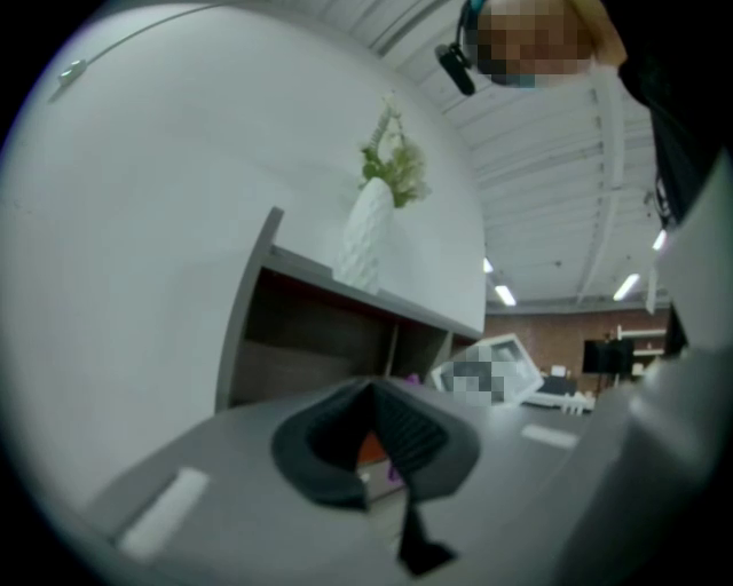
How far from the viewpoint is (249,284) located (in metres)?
0.12

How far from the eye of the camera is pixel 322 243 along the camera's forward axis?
30.4 centimetres

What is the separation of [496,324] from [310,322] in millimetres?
6686

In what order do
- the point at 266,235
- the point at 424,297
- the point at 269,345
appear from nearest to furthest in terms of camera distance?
the point at 266,235, the point at 269,345, the point at 424,297

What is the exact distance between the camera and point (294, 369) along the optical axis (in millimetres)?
259

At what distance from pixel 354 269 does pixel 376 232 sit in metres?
0.06

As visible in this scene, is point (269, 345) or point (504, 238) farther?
point (504, 238)

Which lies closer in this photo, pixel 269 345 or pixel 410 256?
pixel 269 345

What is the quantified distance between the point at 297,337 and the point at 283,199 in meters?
0.24

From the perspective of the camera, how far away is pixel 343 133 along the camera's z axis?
343mm

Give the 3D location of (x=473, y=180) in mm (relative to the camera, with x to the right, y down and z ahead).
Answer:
(741, -792, 970)

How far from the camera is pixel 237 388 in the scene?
0.20 meters

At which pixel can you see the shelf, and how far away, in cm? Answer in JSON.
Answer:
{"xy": [310, 326], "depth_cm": 28.1}

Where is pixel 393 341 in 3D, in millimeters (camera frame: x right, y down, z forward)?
(59, 112, 385)

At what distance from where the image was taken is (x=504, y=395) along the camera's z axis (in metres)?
0.10

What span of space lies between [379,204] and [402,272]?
22.0cm

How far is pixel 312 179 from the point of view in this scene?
0.30 m

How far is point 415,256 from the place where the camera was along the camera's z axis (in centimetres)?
45.7
